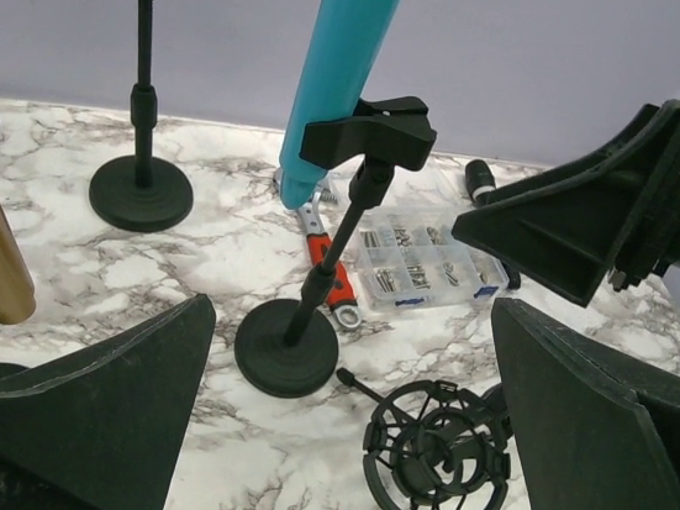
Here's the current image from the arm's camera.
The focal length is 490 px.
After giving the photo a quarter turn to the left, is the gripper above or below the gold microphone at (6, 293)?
above

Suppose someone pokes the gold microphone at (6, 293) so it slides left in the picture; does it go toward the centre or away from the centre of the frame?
away from the centre

